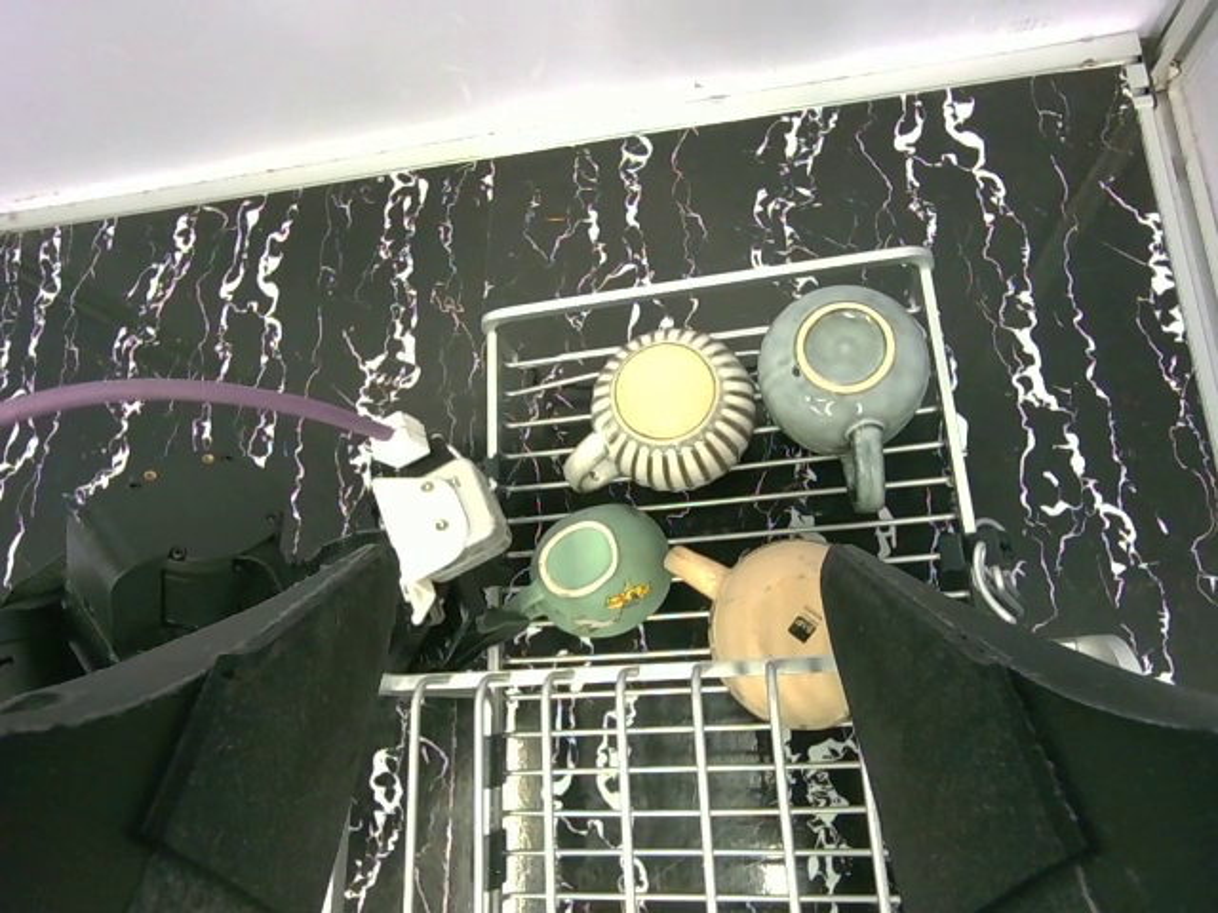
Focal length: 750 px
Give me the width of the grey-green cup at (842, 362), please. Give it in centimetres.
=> 9.3
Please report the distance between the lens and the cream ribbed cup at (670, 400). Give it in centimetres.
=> 43.5
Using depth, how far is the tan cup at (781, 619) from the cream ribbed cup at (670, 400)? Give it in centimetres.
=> 13.9
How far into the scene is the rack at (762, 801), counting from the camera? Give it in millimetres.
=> 479
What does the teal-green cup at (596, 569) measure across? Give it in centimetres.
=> 8.1
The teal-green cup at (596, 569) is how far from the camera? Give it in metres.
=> 0.430
